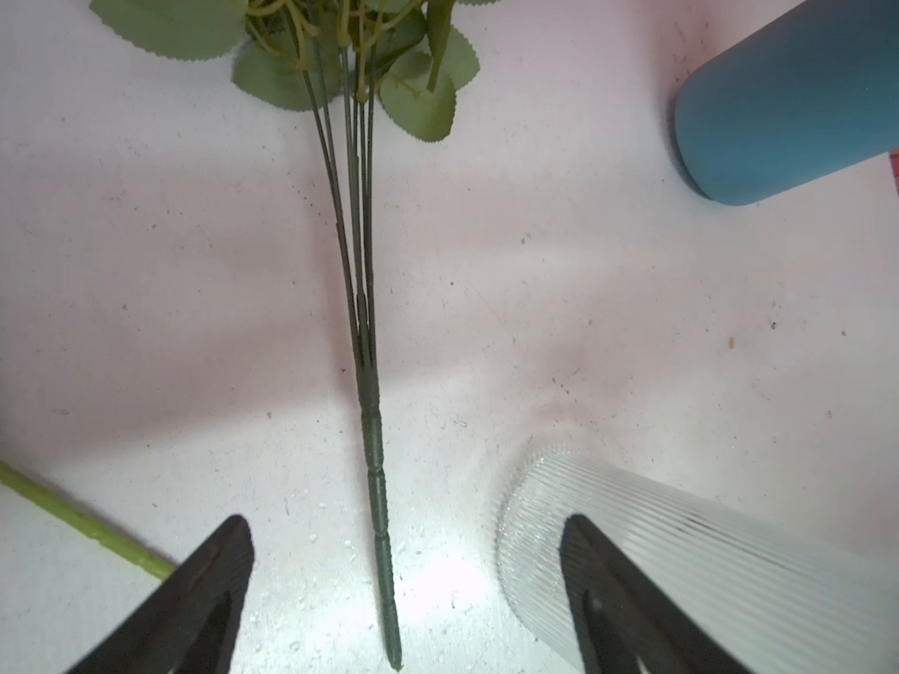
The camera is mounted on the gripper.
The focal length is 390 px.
[request] to point at the green leaf located at [166, 37] how must the gripper move in left right and up down
Give it in millimeters.
[reply] 88 millimeters to the left, 110 millimeters up
[request] camera to the green leaf located at [166, 37] distance pls
Give it in millimeters.
[reply] about 147 millimeters
